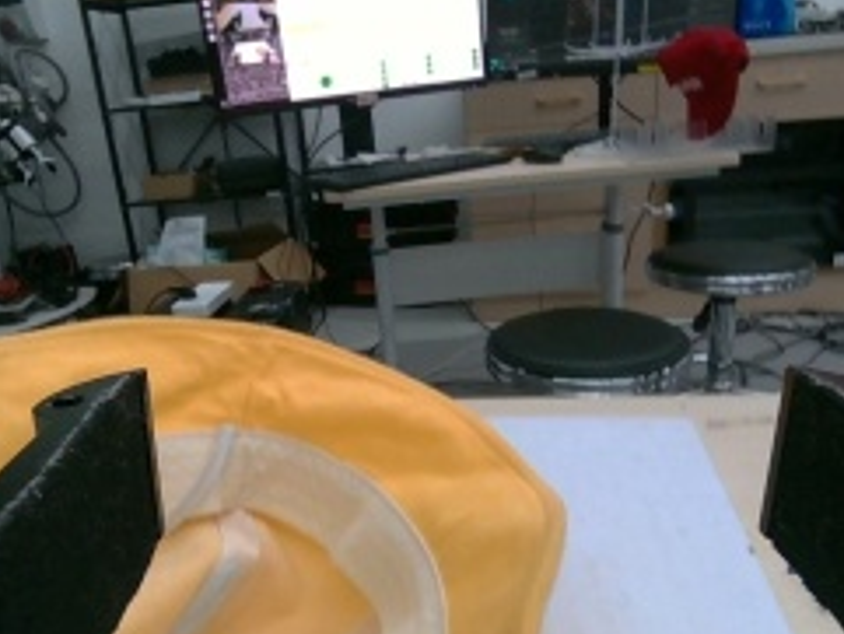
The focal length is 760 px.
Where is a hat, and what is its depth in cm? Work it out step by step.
Pixel: (705, 57)
Edges: (692, 28), (727, 116)
Apparent size = √((727 − 692)² + (116 − 28)²) = 95 px
Actual size ≈ 18.3 cm
Distance from the camera = focal length × actual size / apparent size = 760 × 18.3 / 95 = 146.4 cm
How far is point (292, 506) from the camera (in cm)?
27.7
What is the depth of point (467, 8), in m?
1.641
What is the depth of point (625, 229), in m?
1.989
